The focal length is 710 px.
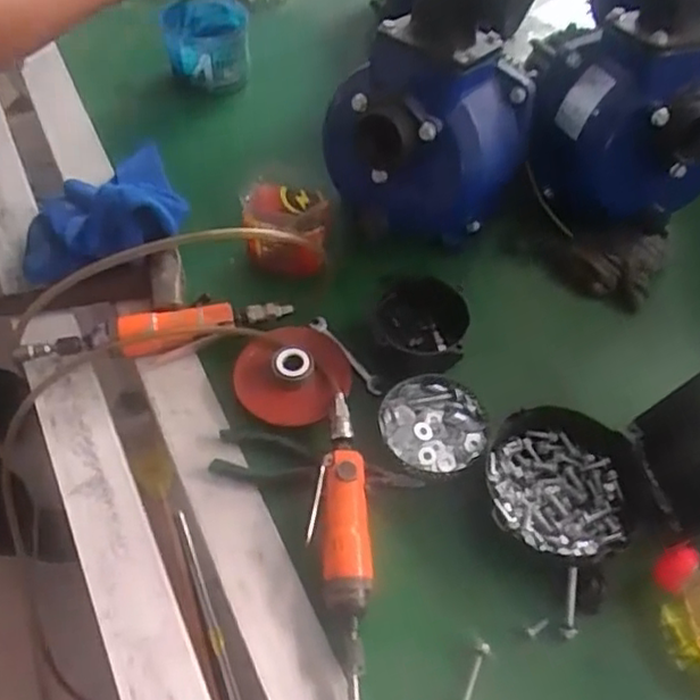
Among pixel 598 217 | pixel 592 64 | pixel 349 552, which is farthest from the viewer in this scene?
pixel 598 217

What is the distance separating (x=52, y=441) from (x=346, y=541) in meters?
0.31

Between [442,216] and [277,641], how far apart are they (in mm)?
443

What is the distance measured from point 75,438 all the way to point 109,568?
139 mm

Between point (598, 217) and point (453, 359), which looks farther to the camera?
point (598, 217)

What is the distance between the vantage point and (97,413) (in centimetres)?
70.4

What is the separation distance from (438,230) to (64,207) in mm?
421

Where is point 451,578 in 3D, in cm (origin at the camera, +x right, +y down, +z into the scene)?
(8.8, 19.9, 61.2)

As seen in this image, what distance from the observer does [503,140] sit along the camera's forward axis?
699 millimetres

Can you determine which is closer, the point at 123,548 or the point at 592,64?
the point at 123,548

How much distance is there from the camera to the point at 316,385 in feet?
2.28

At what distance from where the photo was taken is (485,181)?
72.2 centimetres

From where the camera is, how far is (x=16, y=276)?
0.81 metres

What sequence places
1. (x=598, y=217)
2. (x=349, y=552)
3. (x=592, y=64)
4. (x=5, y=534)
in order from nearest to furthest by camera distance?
1. (x=349, y=552)
2. (x=592, y=64)
3. (x=598, y=217)
4. (x=5, y=534)

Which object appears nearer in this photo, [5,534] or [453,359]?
[453,359]

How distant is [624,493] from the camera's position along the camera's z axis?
63.5cm

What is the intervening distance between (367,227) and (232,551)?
1.201 ft

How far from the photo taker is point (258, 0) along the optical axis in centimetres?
102.9

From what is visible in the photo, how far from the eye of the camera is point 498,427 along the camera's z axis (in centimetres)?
65.4

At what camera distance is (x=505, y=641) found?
59.1cm

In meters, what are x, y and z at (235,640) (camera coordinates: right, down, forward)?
(-0.196, 0.500, 1.218)

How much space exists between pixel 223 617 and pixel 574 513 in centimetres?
80.8

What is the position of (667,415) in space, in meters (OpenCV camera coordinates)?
(0.275, 0.057, 0.610)
